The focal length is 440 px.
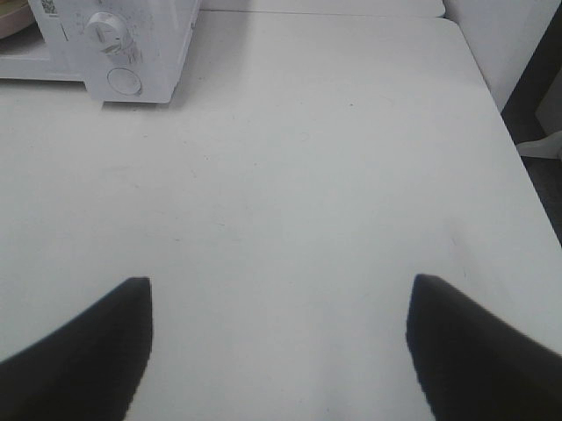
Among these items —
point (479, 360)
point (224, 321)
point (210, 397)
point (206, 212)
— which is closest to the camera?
point (479, 360)

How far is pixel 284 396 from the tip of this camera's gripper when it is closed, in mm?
239

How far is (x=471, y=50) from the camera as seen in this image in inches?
24.88

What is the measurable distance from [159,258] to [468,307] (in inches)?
13.41

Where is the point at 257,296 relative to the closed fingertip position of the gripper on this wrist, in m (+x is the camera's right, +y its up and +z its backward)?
(-0.020, -0.057, -0.257)

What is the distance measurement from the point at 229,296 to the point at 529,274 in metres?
0.270

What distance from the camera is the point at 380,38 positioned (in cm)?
64.5

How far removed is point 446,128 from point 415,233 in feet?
0.548

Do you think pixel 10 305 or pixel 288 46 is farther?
pixel 288 46

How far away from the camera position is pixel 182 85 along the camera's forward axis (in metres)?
0.562

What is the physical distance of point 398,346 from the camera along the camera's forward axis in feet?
1.158

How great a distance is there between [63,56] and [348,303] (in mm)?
386

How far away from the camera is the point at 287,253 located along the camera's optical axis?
1.329 ft

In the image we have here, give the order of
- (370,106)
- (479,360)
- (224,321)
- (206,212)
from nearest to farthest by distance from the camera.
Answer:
(479,360) → (224,321) → (206,212) → (370,106)

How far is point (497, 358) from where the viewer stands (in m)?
0.079

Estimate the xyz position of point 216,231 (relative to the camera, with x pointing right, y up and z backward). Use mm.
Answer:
(-62, -35, -420)

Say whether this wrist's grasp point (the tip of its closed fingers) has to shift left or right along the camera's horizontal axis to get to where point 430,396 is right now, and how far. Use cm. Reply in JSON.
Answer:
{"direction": "right", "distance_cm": 3.6}

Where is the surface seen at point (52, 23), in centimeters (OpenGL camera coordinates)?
(-22.6, 16.9, -43.9)

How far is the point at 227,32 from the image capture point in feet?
2.113

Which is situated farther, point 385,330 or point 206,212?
point 206,212

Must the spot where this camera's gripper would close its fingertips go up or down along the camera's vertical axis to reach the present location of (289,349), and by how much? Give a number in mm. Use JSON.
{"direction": "down", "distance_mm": 92}

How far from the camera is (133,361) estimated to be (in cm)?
10.5

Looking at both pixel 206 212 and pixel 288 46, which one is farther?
pixel 288 46

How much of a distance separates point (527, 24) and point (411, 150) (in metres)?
0.199

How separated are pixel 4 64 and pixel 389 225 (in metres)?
0.460

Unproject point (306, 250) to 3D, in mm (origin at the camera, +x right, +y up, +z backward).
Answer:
(23, -52, -408)

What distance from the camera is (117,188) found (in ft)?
1.485
